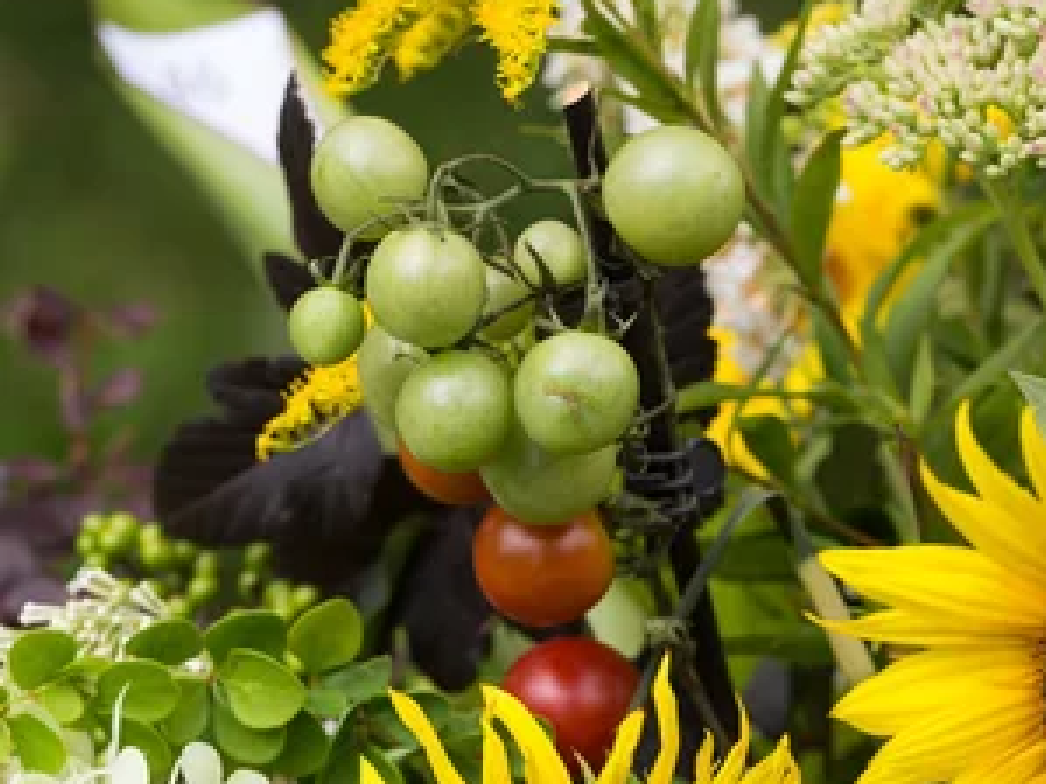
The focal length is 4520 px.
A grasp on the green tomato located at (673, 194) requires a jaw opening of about three centimetres.
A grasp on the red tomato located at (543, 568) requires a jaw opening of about three centimetres.
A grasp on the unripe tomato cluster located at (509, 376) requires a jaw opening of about eight centimetres.
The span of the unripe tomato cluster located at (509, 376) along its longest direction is twelve centimetres.
